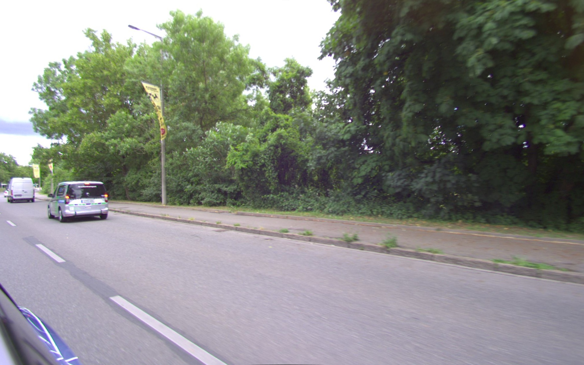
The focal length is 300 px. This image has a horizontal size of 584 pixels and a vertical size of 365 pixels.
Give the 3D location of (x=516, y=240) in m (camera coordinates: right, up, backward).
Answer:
(5.01, -1.25, -6.62)

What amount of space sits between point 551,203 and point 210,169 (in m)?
15.0

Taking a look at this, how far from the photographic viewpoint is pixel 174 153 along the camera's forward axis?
21.1 metres

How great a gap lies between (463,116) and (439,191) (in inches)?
103

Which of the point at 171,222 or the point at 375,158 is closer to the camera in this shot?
the point at 375,158

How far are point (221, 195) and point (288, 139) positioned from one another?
5828mm

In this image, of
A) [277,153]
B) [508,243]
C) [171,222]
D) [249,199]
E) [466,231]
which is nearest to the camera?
[508,243]

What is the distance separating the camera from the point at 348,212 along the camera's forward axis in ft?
38.7

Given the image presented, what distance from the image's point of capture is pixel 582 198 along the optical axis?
10.2 m

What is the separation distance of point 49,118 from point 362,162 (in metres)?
32.3

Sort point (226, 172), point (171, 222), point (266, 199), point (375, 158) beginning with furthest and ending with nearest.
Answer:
point (226, 172)
point (266, 199)
point (171, 222)
point (375, 158)

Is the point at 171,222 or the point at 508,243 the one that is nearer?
the point at 508,243

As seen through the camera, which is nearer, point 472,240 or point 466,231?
point 472,240

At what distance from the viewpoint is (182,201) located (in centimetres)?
1984

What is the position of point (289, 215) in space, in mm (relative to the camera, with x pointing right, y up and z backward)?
(60, -1302, -12022)

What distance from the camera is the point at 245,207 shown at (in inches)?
638

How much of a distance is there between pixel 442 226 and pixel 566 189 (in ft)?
15.5

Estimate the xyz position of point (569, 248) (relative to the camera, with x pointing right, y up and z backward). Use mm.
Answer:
(5329, -1241, -5738)

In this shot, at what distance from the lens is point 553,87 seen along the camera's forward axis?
264 inches

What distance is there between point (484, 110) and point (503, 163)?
248 centimetres

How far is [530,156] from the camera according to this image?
1012 cm

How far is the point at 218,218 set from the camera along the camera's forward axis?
480 inches

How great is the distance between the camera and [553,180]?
1026 cm
